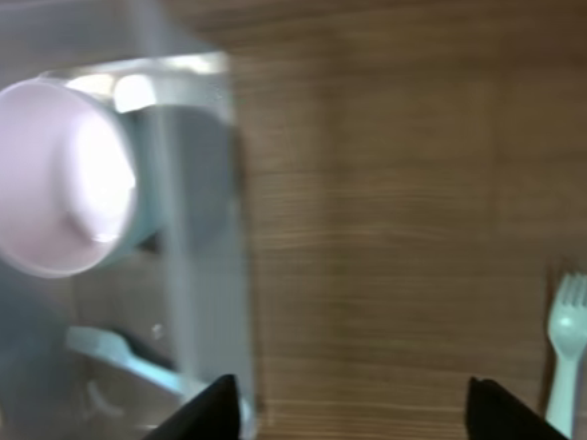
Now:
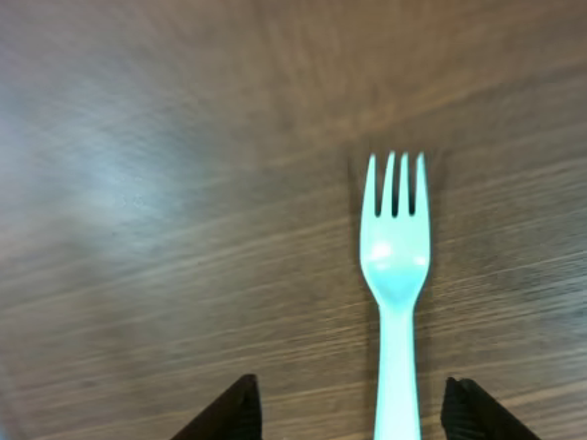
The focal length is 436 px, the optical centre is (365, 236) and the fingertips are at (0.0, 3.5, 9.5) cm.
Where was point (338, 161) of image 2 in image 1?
[543, 265]
